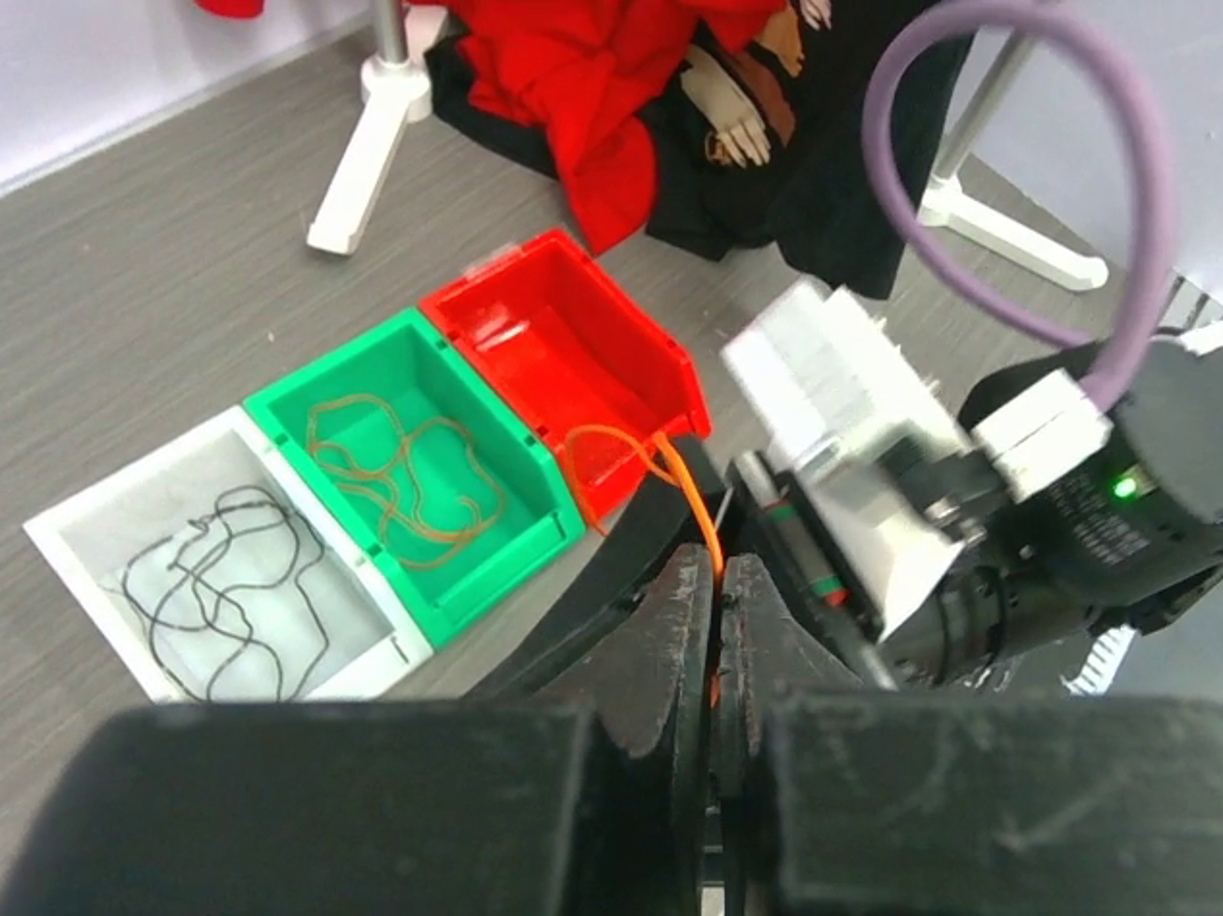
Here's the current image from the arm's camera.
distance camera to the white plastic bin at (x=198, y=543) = 52.0 cm
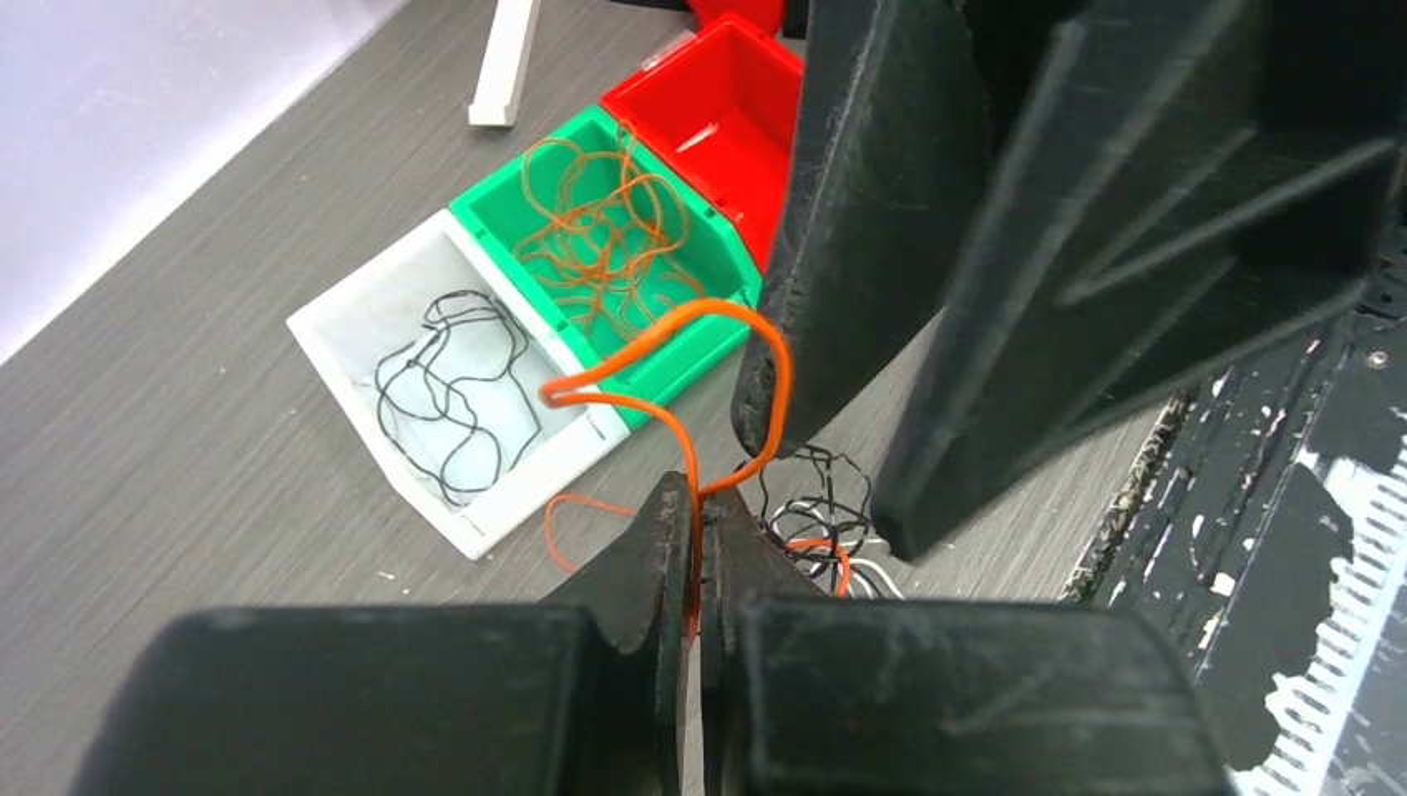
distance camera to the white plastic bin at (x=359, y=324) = 45.9 cm
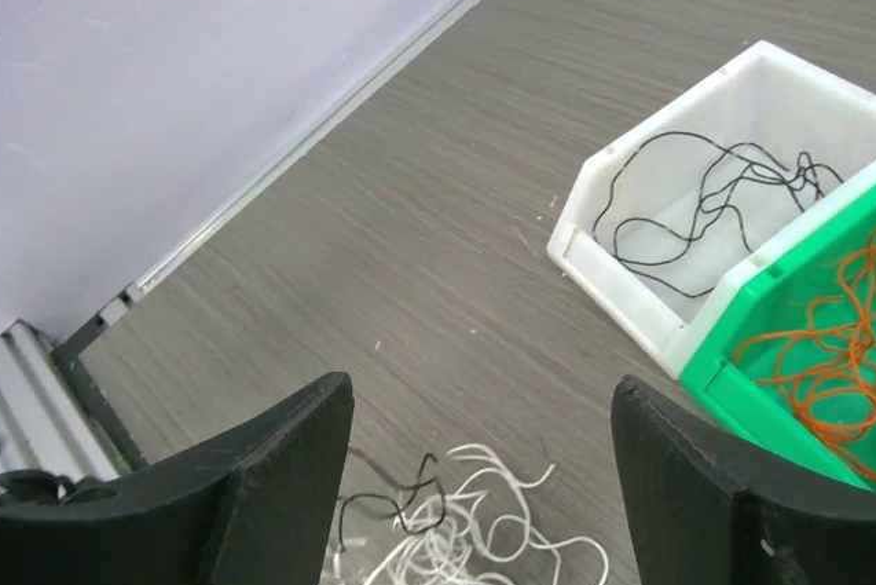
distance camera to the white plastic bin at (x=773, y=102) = 37.3 cm
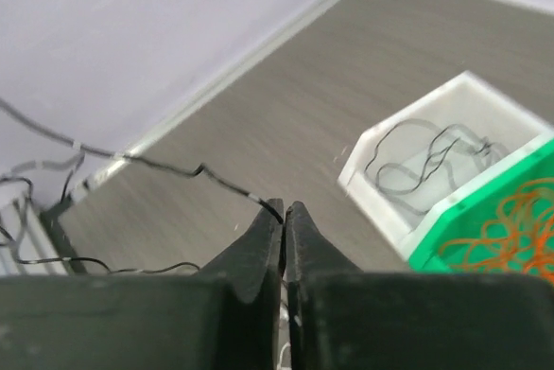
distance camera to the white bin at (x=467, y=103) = 45.3 cm
